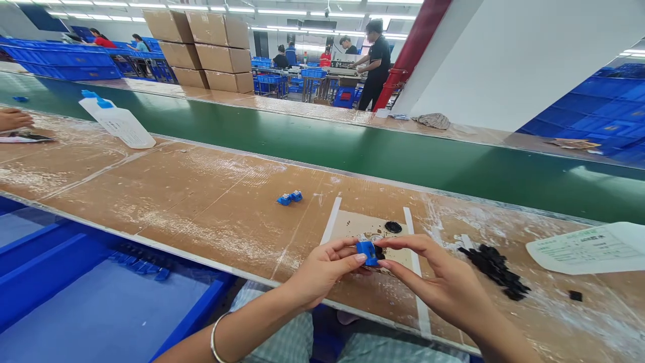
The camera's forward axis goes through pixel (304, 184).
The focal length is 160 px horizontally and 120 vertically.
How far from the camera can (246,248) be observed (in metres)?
0.315

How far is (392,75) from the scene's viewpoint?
1486mm

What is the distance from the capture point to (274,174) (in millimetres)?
496

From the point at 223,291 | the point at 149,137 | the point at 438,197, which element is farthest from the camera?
the point at 149,137

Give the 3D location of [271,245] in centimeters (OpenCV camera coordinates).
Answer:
(-6.6, 16.1, 32.2)

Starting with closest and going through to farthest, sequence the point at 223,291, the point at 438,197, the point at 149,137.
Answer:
the point at 223,291
the point at 438,197
the point at 149,137

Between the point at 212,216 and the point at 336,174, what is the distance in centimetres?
37.3

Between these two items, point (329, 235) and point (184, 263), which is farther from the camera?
point (184, 263)

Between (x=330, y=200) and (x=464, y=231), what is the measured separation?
1.088ft

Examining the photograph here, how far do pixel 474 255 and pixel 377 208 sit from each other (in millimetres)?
217

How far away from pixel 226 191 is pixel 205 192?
0.053 meters

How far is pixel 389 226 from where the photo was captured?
373 mm

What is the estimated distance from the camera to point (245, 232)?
0.338 meters

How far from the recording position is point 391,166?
161.6cm

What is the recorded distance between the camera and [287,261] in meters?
0.298

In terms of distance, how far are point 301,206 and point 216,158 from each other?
38.0 cm

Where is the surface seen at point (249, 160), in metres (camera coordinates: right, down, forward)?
(-0.187, -0.108, 0.550)

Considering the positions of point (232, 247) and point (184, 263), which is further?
point (184, 263)

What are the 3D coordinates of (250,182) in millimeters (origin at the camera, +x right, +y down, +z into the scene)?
(-154, -9, 460)

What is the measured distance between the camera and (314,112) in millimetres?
1076

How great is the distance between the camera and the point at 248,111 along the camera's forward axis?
6.397 ft

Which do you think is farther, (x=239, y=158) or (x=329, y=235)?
(x=239, y=158)

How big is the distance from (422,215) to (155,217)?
64.0 cm
